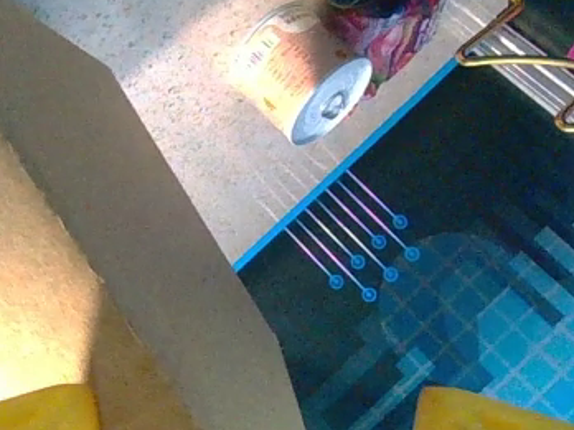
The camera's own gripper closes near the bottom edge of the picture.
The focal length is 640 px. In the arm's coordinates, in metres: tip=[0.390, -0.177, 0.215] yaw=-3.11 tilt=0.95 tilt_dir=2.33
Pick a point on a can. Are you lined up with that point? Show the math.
Can: pixel (297, 71)
Where the gripper would land if it went straight down: left of the picture
Offset right in the picture ≈ 0.174 m
Offset up in the picture ≈ -0.237 m
Picture right, in the arm's axes = (cos(yaw), sin(yaw)) = (cos(-3.11), sin(-3.11)) = (-1.000, -0.032)
Picture up, in the arm's axes = (-sin(yaw), cos(yaw)) = (0.032, -1.000)
Move = offset right × picture right + offset up × picture up = 0.174 × (-1.000, -0.032) + (-0.237) × (0.032, -1.000) = (-0.182, 0.231) m
Goal = tip + move = (0.390, -0.177) + (-0.182, 0.231) = (0.208, 0.054) m
Length of the move = √((-0.182)² + 0.231²) = 0.294 m
Lined up (within 0.02 m)? 0.294 ≥ 0.02, so no
